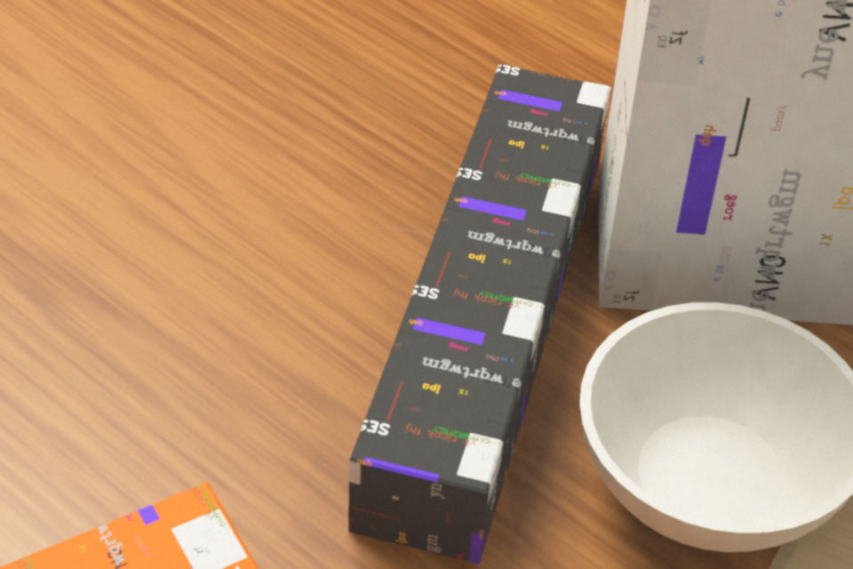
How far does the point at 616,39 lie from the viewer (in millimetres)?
690

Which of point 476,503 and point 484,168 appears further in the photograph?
point 484,168

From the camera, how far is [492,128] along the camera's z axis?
597 mm

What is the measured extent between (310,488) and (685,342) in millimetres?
125

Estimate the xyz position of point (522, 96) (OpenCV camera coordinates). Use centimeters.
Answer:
(3.3, -6.5, 60.9)

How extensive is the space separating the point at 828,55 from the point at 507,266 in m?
0.117

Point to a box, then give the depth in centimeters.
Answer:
(478, 319), 53.7 centimeters

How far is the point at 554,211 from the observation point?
1.872 ft

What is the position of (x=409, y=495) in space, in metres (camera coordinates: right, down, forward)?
(-0.005, 0.060, 0.503)

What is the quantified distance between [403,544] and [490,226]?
0.108 metres

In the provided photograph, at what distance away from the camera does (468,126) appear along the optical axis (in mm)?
651

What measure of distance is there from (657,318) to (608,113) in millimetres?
139

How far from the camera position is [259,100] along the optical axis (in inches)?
25.86

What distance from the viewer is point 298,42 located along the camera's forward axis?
0.681 meters

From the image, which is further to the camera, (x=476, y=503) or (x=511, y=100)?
(x=511, y=100)

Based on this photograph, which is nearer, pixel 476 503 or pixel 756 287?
pixel 476 503

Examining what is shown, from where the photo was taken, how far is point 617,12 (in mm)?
701

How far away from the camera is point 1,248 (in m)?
0.599
